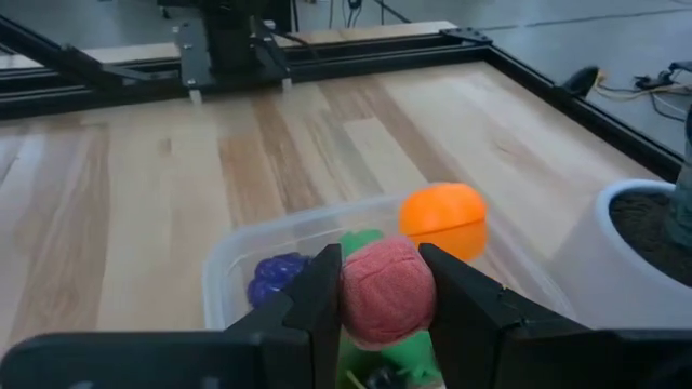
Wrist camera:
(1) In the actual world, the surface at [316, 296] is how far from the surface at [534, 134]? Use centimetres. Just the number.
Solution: 39.8
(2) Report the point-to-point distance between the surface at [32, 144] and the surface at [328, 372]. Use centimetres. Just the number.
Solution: 41.2
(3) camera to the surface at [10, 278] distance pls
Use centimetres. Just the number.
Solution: 23.2
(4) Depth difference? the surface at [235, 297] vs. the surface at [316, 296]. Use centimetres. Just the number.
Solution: 11.7
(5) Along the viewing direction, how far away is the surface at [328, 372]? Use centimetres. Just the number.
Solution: 7.6
